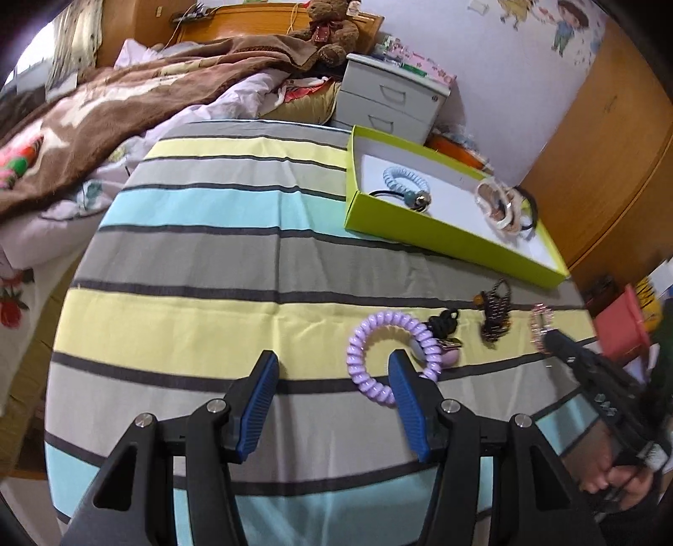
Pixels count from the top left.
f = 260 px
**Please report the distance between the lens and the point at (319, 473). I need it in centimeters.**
10.0

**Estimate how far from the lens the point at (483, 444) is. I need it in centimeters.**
6.3

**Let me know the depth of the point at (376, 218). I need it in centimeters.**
18.0

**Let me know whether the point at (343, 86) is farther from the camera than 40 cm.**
yes

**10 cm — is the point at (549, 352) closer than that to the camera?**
no

